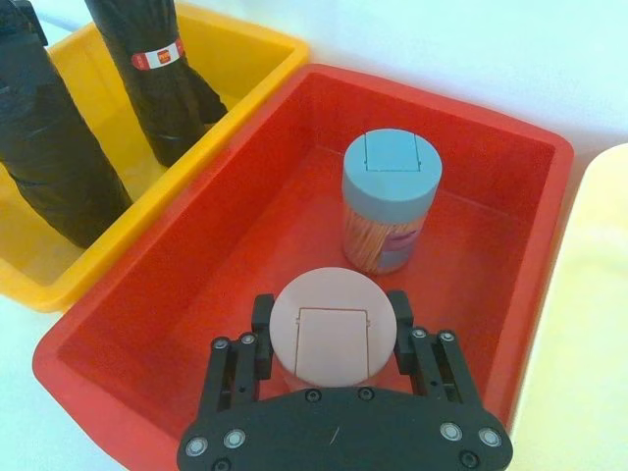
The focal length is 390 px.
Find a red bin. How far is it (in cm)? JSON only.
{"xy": [510, 295], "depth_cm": 16.7}
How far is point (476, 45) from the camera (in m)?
0.230
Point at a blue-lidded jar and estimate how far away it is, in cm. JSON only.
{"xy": [392, 196], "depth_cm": 18.1}
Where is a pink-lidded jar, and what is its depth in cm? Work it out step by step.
Pixel: (333, 339)
Endpoints: (269, 327), (396, 327)
Size in the image = 396 − 269 = 127 px
Actual size ≈ 4.9 cm
Depth = focal length × actual size ÷ size in the image = 390 × 4.9 ÷ 127 = 15.0 cm
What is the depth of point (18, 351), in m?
0.230
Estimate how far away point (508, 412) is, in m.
0.136
